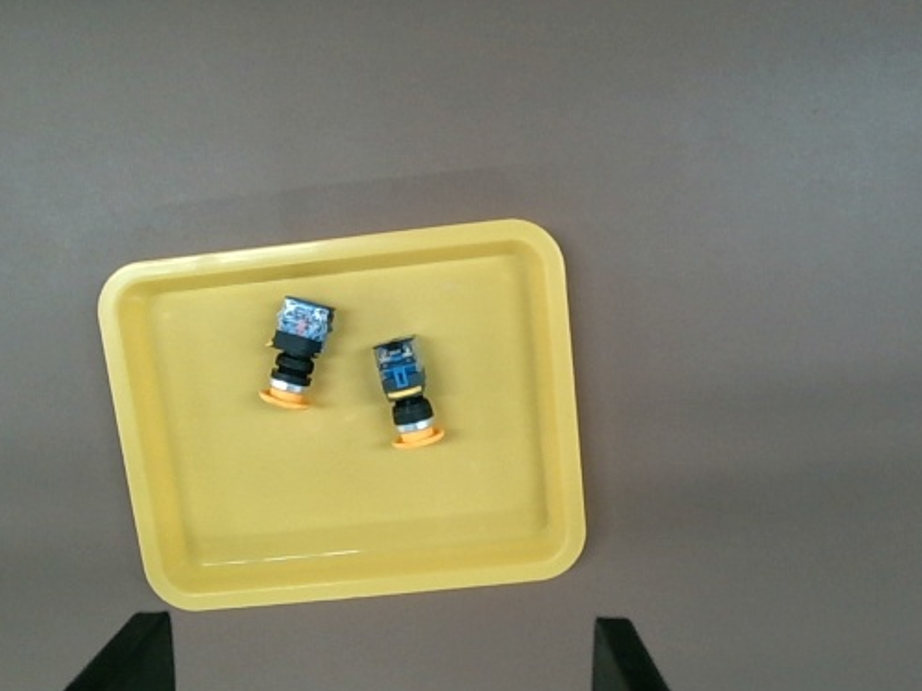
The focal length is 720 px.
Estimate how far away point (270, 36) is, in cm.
50.7
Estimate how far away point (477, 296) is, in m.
0.53
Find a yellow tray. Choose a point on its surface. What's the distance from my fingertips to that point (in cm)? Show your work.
Where the fingertips would meet: pixel (391, 634), depth ~ 16.4 cm
Yellow tray: pixel (268, 505), depth ~ 55.9 cm
Ahead = object depth - fingertip depth = 55.9 - 16.4 = 39.5 cm
Right of the fingertips ~ -12.2 cm
Down from the fingertips ~ 4.3 cm
Total distance = sqrt(ahead**2 + right**2 + down**2) = sqrt(39.5**2 + (-12.2)**2 + 4.3**2) = 41.6 cm
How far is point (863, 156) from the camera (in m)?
0.51
